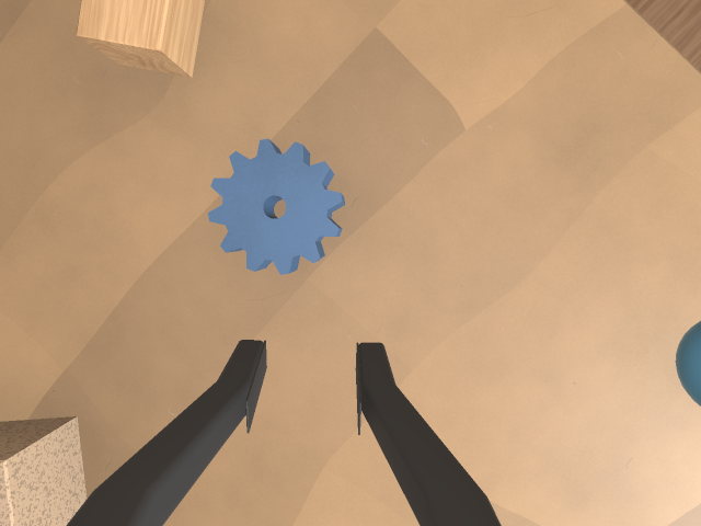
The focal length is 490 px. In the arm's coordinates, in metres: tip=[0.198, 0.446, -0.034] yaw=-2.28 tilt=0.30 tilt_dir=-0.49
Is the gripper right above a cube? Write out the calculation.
Cube: pixel (144, 32)
Going straight down, the gripper lands at: (321, 335)
Error right in the picture ≈ -0.065 m
Error up in the picture ≈ 0.118 m
Picture right, in the arm's axes = (cos(yaw), sin(yaw)) = (cos(-2.28), sin(-2.28)) = (-0.651, -0.759)
Picture up, in the arm's axes = (-sin(yaw), cos(yaw)) = (0.759, -0.651)
Move = error right * picture right + error up * picture up = -0.065 * (-0.651, -0.759) + 0.118 * (0.759, -0.651) = (0.132, -0.027) m
New position = tip + move = (0.198, 0.446) + (0.132, -0.027) = (0.330, 0.419) m
Distance to move = sqrt(0.132^2 + (-0.027)^2) = 0.135 m
Lined up (within 0.02 m)? 0.135 >= 0.02, so no
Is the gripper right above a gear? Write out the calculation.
Gear: pixel (261, 199)
Going straight down, the gripper lands at: (321, 335)
Error right in the picture ≈ -0.023 m
Error up in the picture ≈ 0.058 m
Picture right, in the arm's axes = (cos(yaw), sin(yaw)) = (cos(-2.28), sin(-2.28)) = (-0.651, -0.759)
Picture up, in the arm's axes = (-sin(yaw), cos(yaw)) = (0.759, -0.651)
Move = error right * picture right + error up * picture up = -0.023 * (-0.651, -0.759) + 0.058 * (0.759, -0.651) = (0.059, -0.020) m
New position = tip + move = (0.198, 0.446) + (0.059, -0.020) = (0.257, 0.426) m
Distance to move = sqrt(0.059^2 + (-0.020)^2) = 0.062 m
Lined up (within 0.02 m)? 0.062 >= 0.02, so no
